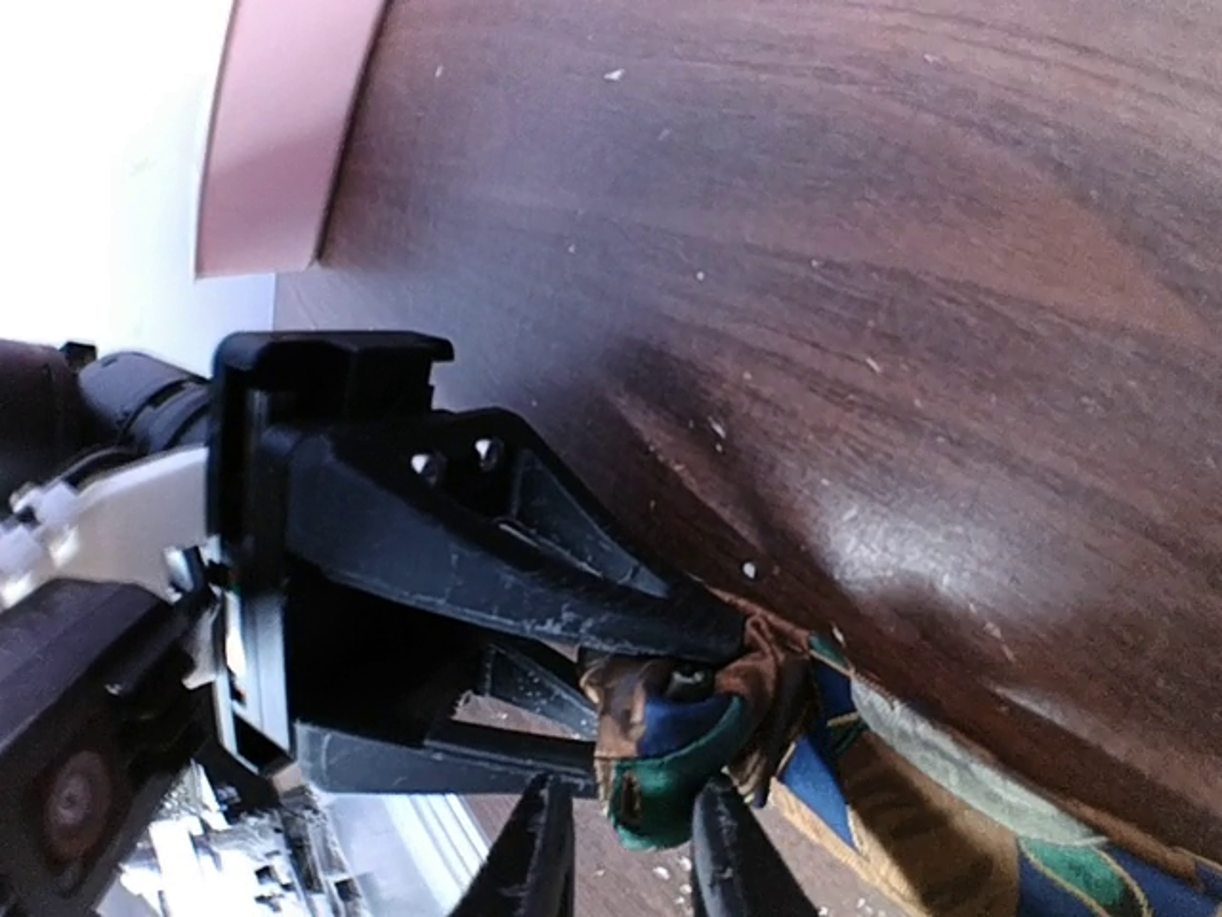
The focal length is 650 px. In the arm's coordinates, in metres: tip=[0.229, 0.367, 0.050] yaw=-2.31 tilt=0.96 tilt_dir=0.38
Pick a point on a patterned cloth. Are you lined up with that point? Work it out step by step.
Patterned cloth: pixel (881, 784)
Where the gripper would land if lowered vertically: (785, 728)
Gap right in the picture: about 0.025 m
Gap up in the picture: about 0.000 m
Picture right, in the arm's axes = (cos(yaw), sin(yaw)) = (cos(-2.31), sin(-2.31)) = (-0.674, -0.739)
Picture up, in the arm's axes = (-sin(yaw), cos(yaw)) = (0.739, -0.674)
Move = gap right * picture right + gap up * picture up = 0.025 * (-0.674, -0.739) + 0.000 * (0.739, -0.674) = (-0.017, -0.018) m
Goal = tip + move = (0.229, 0.367) + (-0.017, -0.018) = (0.212, 0.349) m
Length of the move = sqrt((-0.017)^2 + (-0.018)^2) = 0.025 m
Lined up (within 0.02 m)? 0.025 >= 0.02, so no
